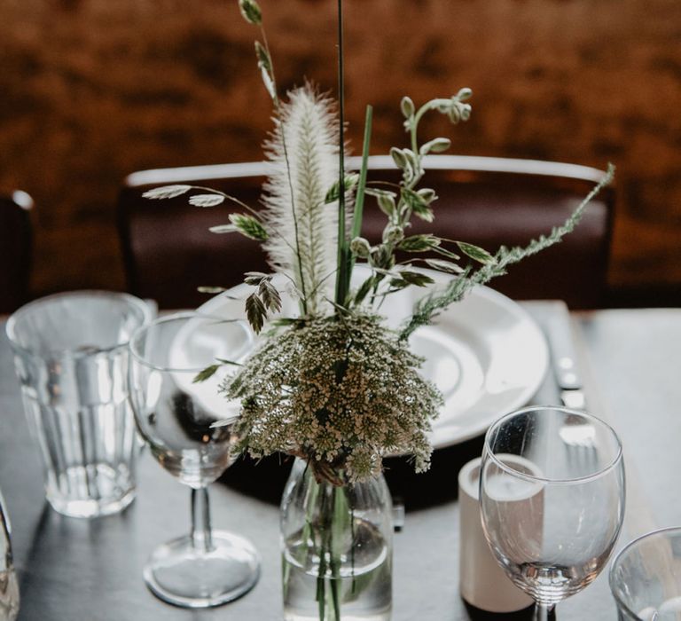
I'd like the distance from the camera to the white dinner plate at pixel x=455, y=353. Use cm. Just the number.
105.2
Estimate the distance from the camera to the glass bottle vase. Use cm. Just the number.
77.2
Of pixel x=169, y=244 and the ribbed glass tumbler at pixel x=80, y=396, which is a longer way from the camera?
pixel x=169, y=244
